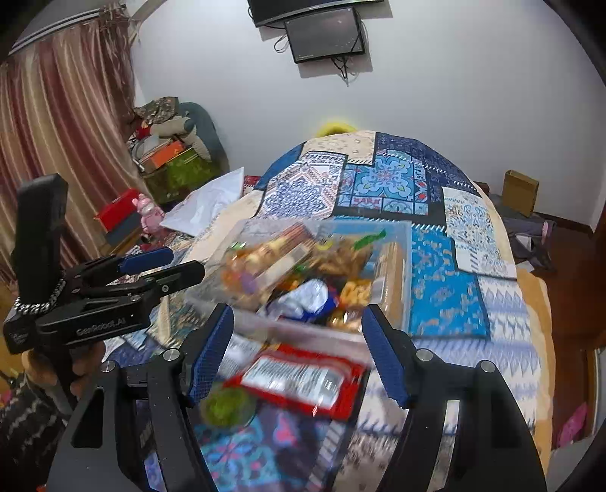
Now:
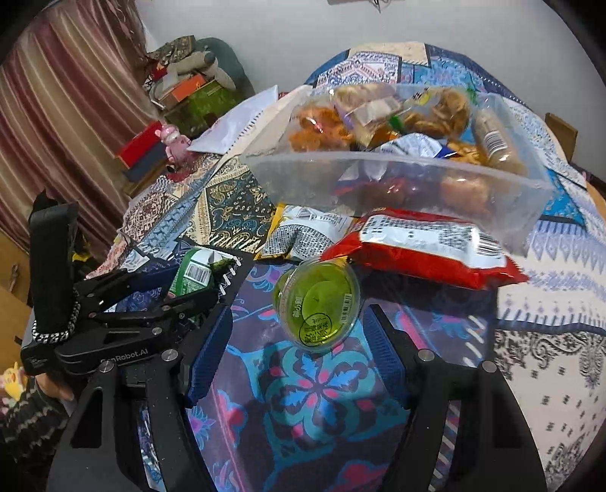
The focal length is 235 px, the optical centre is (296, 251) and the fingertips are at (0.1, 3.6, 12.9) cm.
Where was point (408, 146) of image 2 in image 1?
[301, 298]
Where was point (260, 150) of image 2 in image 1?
[201, 287]
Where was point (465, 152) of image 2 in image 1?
[358, 291]
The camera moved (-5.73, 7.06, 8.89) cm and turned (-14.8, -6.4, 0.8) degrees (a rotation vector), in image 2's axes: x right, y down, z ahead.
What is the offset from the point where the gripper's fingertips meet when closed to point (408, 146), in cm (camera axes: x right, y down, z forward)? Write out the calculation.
In image 1: (301, 298)
Lens distortion: too large to triangulate
Estimated depth ≈ 15.9 cm
Right of the camera ≈ 9.0 cm
Down from the camera ≈ -8.4 cm
Offset = (right, down, depth) − fingertips = (9.0, -8.4, 15.9) − (0.1, 3.6, 12.9) = (8.9, -12.0, 3.0) cm
If I closed now, would that point be between the fingertips? no
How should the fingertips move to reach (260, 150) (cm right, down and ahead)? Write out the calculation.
In image 1: (201, 287)
Lens distortion: too large to triangulate
Estimated depth ≈ 21.0 cm
Right of the camera ≈ -3.4 cm
Down from the camera ≈ -9.7 cm
Offset = (right, down, depth) − fingertips = (-3.4, -9.7, 21.0) − (0.1, 3.6, 12.9) = (-3.5, -13.3, 8.1) cm
If I closed now, would that point be between the fingertips? no
